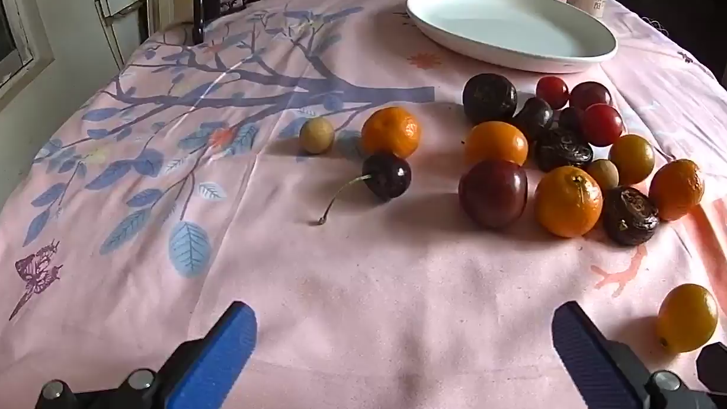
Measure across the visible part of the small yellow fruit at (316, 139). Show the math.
Actual size ≈ 2.5 cm
Edges: (316, 117), (316, 154)
Apparent size = 154 − 117 = 37 px
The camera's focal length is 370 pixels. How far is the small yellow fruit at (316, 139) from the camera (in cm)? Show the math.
Depth = focal length × actual size ÷ apparent size = 370 × 2.5 ÷ 37 = 25.0 cm
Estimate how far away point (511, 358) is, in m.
0.150
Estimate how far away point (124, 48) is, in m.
1.092
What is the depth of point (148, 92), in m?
0.338
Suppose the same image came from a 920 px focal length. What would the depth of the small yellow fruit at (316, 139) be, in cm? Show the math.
Depth = focal length × actual size ÷ apparent size = 920 × 2.5 ÷ 37 = 62.2 cm
